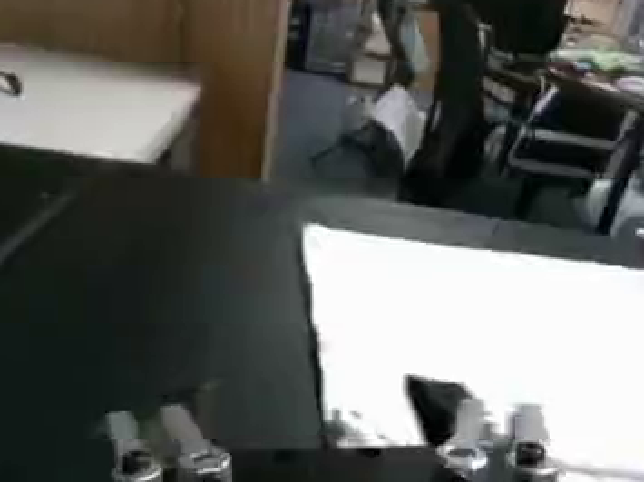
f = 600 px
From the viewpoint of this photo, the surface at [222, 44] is 114.7 cm away.
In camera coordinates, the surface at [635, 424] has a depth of 33.1 cm.
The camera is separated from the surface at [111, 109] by 81.0 cm.
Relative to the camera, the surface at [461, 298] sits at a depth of 44.5 cm.
